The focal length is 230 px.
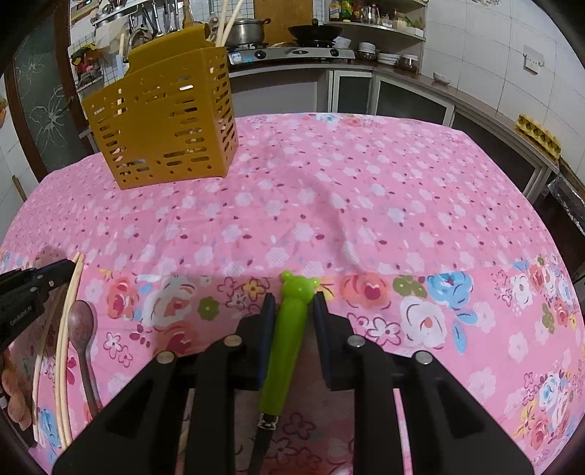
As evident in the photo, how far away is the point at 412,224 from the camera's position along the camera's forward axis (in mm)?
165

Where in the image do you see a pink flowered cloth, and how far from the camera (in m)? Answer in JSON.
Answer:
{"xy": [329, 204], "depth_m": 0.178}

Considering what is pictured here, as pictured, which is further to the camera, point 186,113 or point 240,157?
point 240,157

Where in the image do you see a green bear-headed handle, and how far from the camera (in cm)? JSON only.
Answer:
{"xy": [288, 339], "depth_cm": 10.0}

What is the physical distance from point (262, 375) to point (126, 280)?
0.14 meters

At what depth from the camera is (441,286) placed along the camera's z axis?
127 millimetres

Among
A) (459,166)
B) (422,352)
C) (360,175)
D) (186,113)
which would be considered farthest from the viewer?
(459,166)

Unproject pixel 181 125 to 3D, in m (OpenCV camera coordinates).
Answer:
(-0.103, -0.105, 0.169)

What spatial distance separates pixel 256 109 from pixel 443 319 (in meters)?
1.13

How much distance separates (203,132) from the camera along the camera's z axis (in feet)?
0.58

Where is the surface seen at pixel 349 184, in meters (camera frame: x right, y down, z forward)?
(0.051, -0.050, 0.197)

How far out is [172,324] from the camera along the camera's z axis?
11.7cm

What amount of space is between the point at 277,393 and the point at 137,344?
0.09 metres

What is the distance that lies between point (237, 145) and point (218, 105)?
0.08 metres

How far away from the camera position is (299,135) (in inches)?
10.38

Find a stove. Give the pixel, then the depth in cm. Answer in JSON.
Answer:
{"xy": [292, 52], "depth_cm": 81.0}

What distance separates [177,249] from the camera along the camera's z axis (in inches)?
6.08

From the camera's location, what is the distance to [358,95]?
1.07m

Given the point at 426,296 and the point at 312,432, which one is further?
the point at 426,296

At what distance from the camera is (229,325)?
0.12m
